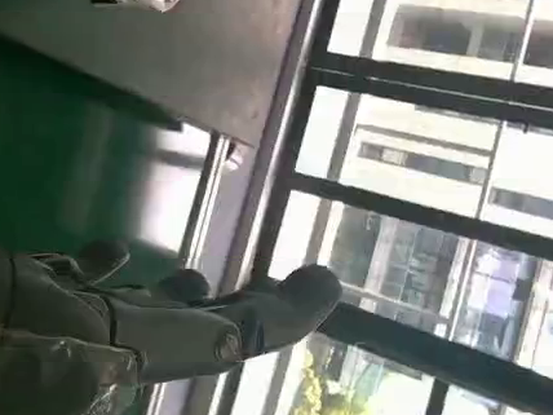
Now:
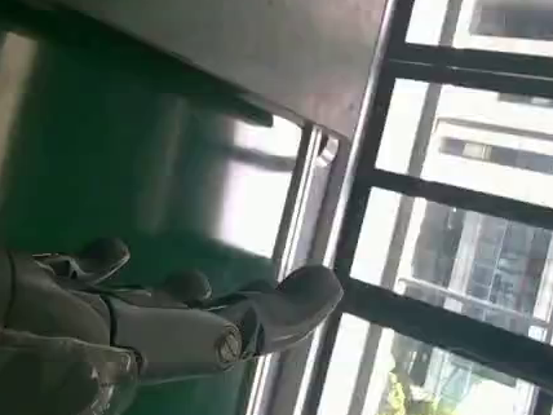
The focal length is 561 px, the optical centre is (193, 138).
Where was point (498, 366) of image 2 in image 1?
[406, 361]
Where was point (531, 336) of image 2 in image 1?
[436, 332]
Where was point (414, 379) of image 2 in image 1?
[330, 374]
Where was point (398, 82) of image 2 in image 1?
[319, 89]
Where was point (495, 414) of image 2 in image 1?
[402, 404]
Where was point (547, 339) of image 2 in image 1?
[447, 335]
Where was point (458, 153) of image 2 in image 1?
[375, 158]
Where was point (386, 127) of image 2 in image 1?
[307, 132]
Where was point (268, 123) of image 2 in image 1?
[178, 130]
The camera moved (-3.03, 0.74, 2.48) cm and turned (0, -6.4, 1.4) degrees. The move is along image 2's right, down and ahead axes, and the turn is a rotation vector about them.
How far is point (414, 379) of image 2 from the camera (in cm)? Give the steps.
In image 1: (330, 374)
Lens distortion: small
Without the rotation = (330, 374) rotated by (0, 6.4, -1.4) degrees = (405, 378)
Shift in x = 405 - 414 = -9 px, too small to triangulate
Depth by eye ~ 219.6 cm
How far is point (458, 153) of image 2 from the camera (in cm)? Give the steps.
In image 1: (375, 158)
Lens distortion: small
Without the rotation = (375, 158) rotated by (0, 6.4, -1.4) degrees = (448, 153)
Shift in x = 448 - 458 = -10 px
Pixels from centre = 448 - 193 = 255 px
Depth = (focal length * move right - pixels from centre * move ahead) / shift = (561 * (-3.03) - 255 * 2.48) / (-10) = (-1699.83 - 632.4) / (-10) = -2332.23 / (-10) = 233.2 cm
